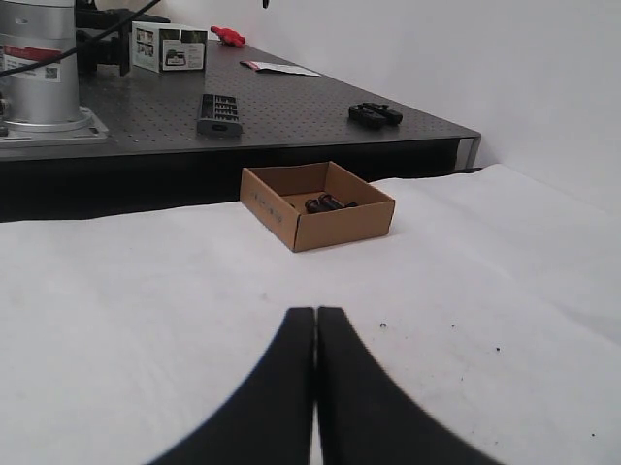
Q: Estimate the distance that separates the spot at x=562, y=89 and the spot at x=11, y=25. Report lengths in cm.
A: 84.7
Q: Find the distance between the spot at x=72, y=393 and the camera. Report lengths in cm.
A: 33.5
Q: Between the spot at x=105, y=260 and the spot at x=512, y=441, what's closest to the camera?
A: spot at x=512, y=441
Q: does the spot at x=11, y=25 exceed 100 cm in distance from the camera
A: no
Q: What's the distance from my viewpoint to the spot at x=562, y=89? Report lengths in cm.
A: 85.5
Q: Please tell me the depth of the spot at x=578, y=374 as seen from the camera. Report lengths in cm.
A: 43.3
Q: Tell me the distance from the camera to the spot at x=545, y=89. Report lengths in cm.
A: 88.0
